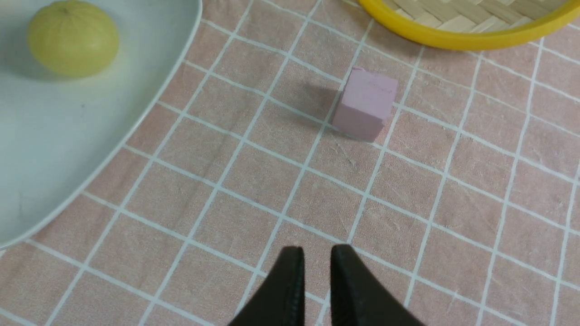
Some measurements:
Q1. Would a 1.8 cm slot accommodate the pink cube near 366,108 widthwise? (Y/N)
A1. N.

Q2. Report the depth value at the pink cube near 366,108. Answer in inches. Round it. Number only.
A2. 11

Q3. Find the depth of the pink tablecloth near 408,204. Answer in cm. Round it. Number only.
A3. 29

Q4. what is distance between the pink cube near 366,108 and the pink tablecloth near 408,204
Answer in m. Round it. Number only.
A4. 0.07

